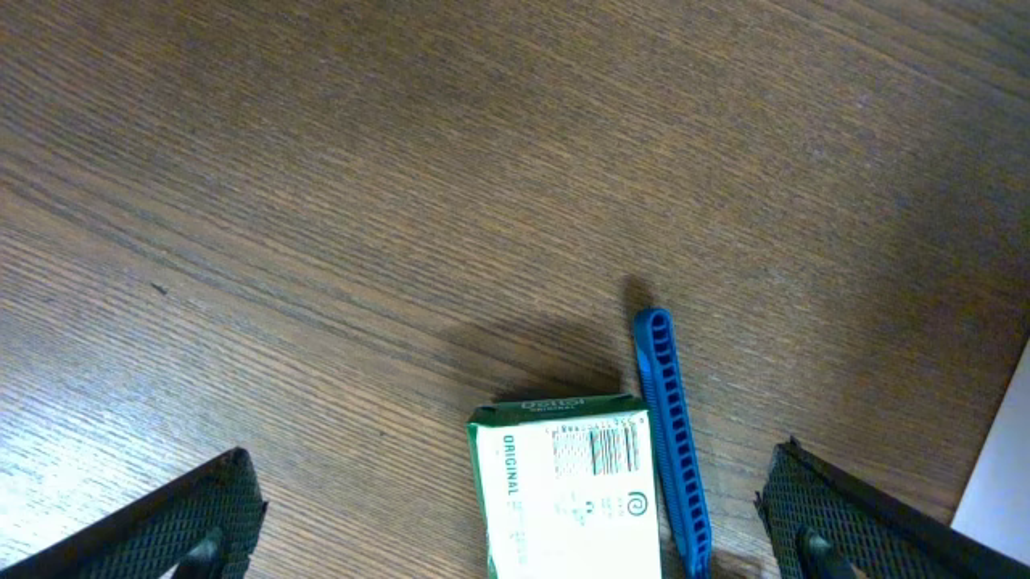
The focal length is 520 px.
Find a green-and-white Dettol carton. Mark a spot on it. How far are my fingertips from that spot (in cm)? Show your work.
Where the fingertips would meet: pixel (511, 475), depth ≈ 9.5 cm
Green-and-white Dettol carton: pixel (564, 467), depth ≈ 15.5 cm
Forward = object depth − fingertip depth = 15.5 − 9.5 = 6.0 cm
Right of the fingertips ≈ 1.5 cm
Down from the fingertips ≈ 1.9 cm
Straight-line distance = √(forward² + right² + down²) = √(6.0² + 1.5² + 1.9²) = 6.5 cm
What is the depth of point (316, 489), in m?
0.184
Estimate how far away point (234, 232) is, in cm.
18.2
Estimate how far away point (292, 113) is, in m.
0.182
